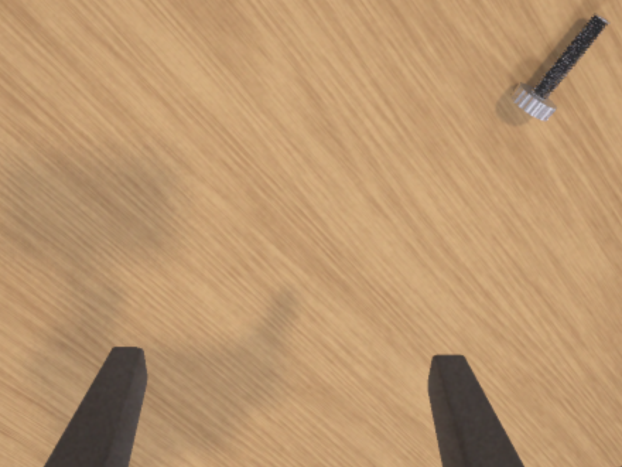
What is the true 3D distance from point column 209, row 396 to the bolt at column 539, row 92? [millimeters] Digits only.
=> 205
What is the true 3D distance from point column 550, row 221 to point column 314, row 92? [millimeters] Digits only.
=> 106
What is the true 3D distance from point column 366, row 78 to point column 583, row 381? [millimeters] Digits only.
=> 185
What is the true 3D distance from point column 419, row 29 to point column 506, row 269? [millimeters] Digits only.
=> 110
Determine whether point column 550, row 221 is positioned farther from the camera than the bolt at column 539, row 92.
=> yes
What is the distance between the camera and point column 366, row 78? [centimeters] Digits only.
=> 21.3
